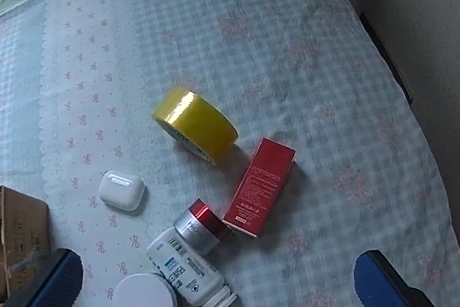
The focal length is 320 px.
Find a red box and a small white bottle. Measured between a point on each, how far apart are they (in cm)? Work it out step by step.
Red box: pixel (263, 179), depth ≈ 35.1 cm
Small white bottle: pixel (193, 277), depth ≈ 32.5 cm
Gap across the image ≈ 12.7 cm
Depth gap = 35.1 - 32.5 = 2.6 cm
Straight-line distance = √(gap across the image² + depth gap²) = √(12.7² + 2.6²) = 13.0 cm
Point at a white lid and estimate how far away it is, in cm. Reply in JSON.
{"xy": [143, 298], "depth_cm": 31.7}
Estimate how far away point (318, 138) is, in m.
0.39
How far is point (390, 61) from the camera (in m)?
0.60
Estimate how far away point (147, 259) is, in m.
0.38
